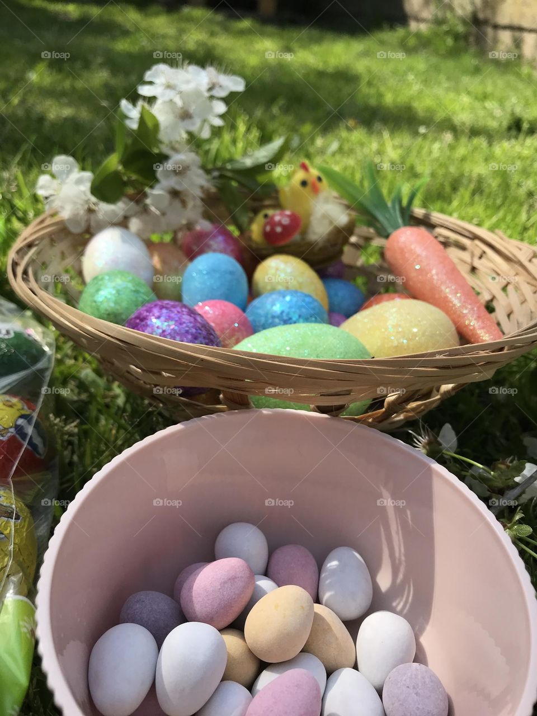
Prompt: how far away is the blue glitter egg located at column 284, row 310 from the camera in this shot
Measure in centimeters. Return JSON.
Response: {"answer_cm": 39.6}

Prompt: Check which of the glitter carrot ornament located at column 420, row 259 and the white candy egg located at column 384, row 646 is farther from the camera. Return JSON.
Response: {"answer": "glitter carrot ornament"}

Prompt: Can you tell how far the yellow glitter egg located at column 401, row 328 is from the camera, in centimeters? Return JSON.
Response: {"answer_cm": 38.3}

